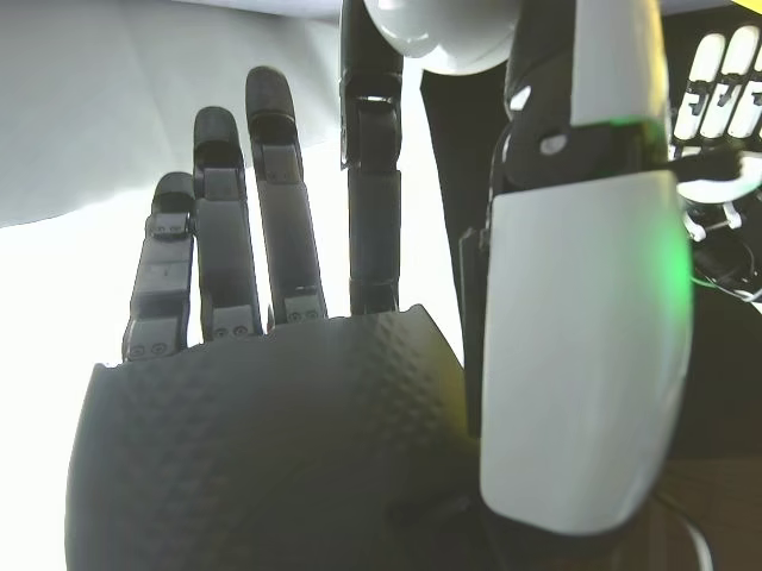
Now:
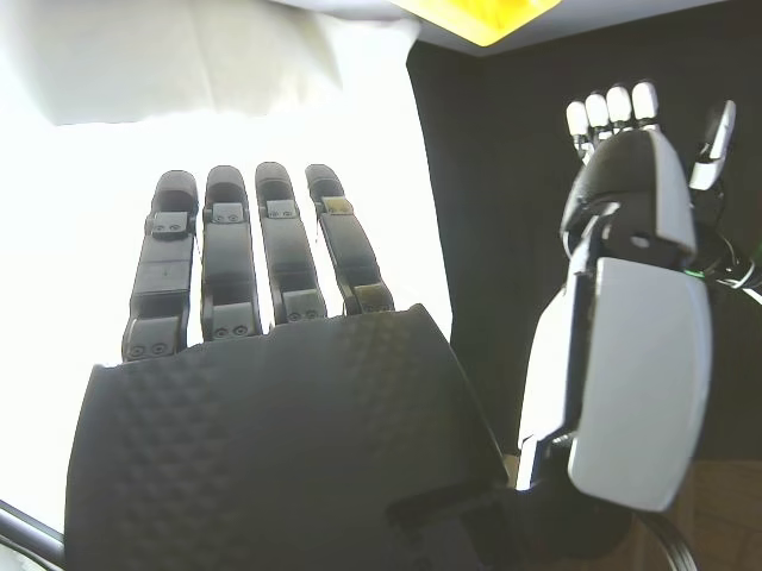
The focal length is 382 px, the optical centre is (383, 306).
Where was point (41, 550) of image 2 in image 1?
out of view
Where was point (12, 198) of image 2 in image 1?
out of view
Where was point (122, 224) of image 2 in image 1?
[68, 345]
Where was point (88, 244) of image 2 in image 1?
[27, 383]
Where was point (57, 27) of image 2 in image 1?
out of view
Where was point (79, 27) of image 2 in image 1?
out of view
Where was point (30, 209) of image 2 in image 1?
out of view
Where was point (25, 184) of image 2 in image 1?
out of view
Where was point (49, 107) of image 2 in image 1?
out of view
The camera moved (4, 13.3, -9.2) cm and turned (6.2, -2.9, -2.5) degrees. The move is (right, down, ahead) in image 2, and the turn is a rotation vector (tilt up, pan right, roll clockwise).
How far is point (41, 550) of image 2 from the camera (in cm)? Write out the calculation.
Match in image 1: out of view, so can't triangulate
Estimated depth ≈ 28.2 cm
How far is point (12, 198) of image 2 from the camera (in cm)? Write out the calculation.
Match in image 1: out of view, so can't triangulate
Estimated depth ≈ 30.9 cm
